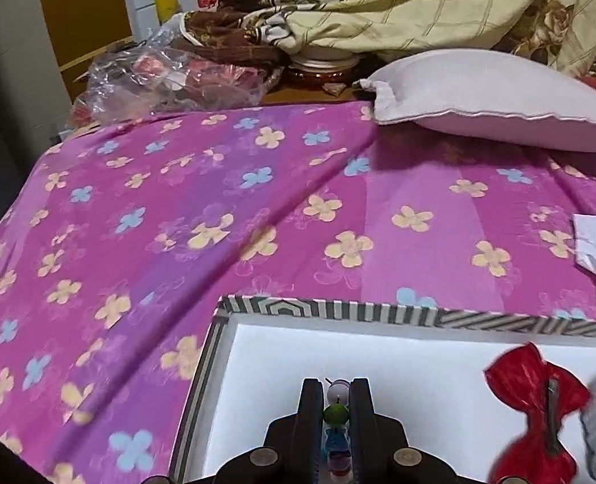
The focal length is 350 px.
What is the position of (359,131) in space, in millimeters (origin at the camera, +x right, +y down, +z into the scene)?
(77, -148, 442)

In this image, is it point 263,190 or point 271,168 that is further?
point 271,168

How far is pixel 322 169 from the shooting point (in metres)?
0.38

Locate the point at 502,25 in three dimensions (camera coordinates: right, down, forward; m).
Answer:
(0.379, -0.459, 0.512)

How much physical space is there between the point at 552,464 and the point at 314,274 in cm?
22.9

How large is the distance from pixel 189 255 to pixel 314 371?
163mm

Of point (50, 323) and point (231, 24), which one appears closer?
point (50, 323)

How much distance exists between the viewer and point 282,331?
24.7 centimetres

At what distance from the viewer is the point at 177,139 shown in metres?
0.51

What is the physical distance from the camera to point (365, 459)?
0.07m

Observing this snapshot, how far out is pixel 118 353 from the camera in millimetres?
233

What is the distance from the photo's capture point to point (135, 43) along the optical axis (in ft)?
2.24

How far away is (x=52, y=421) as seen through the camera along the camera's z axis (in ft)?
0.66

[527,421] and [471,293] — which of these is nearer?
[527,421]

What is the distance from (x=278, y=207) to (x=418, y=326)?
0.17 metres

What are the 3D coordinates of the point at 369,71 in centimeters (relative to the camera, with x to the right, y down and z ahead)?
(13.8, -36.5, 66.4)

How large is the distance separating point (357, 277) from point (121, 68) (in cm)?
67.2

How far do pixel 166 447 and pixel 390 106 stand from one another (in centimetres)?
35.3

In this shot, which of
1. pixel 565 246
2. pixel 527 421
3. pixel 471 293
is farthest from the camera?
pixel 565 246

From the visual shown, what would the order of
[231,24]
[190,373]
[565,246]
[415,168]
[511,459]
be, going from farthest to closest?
[231,24] > [415,168] > [565,246] > [190,373] > [511,459]

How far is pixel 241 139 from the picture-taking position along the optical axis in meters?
0.47

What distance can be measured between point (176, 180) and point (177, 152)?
0.08 m

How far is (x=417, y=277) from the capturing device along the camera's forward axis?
273 millimetres
